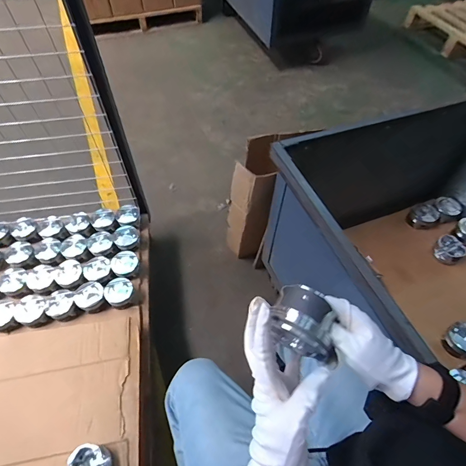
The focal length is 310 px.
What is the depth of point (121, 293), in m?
0.94
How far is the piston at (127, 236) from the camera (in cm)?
108.5
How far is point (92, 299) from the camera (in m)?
0.93
